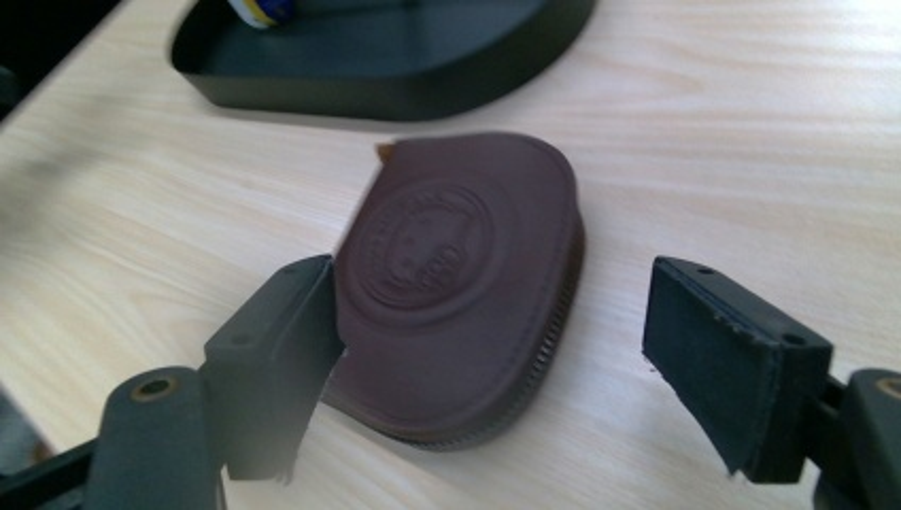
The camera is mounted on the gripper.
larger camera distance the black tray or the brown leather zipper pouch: the black tray
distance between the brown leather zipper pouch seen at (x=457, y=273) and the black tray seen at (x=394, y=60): 166 mm
